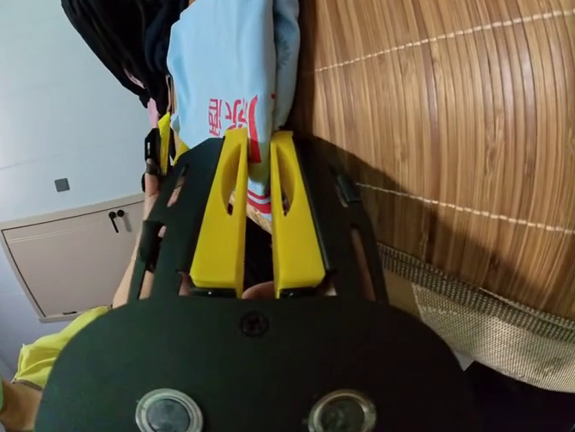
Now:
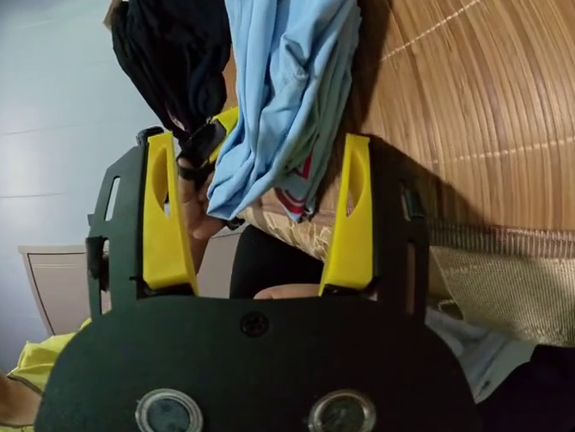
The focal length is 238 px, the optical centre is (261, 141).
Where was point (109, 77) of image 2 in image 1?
[64, 35]
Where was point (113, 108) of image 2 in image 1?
[71, 65]
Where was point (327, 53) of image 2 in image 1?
moved
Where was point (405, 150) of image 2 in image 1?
[398, 176]
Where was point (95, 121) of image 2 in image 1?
[53, 81]
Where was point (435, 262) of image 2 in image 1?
[413, 297]
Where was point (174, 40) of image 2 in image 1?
out of view
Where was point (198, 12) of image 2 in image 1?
out of view
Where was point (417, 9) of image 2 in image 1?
out of view
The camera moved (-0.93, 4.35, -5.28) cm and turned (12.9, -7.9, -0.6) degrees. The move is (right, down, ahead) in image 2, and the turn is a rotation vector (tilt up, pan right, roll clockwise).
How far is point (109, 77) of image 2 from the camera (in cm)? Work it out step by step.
In image 1: (64, 35)
Lens distortion: too large to triangulate
Estimated depth ≈ 232.3 cm
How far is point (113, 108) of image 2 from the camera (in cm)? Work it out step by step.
In image 1: (71, 65)
Lens distortion: too large to triangulate
Estimated depth ≈ 230.0 cm
